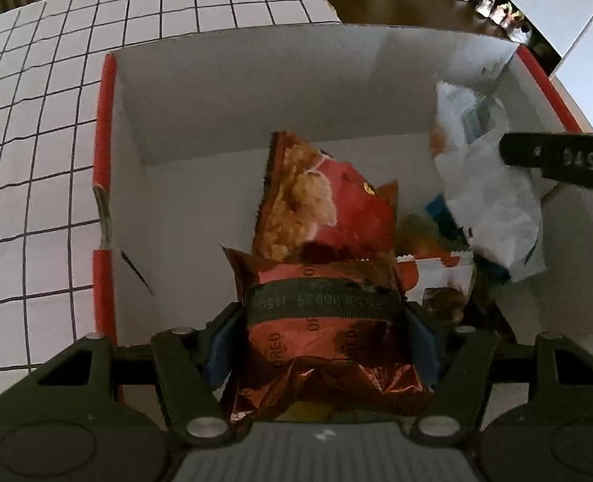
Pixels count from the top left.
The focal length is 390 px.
How far is it from the spot at pixel (0,94) over to the spot at pixel (158,89), in millimeters?
roughly 231 mm
Where along the depth axis is the spot at pixel (486,346), counting from the camera, in millimeters?
roughly 84 mm
depth of the spot at pixel (559,35)
In millimeters, please.
roughly 1346 mm
For this image, determine the depth of the spot at pixel (438,337). In millimeters, please.
roughly 98 mm
The spot at pixel (565,1) is further than the spot at pixel (0,94) by how much, in millimeters?
roughly 943 mm
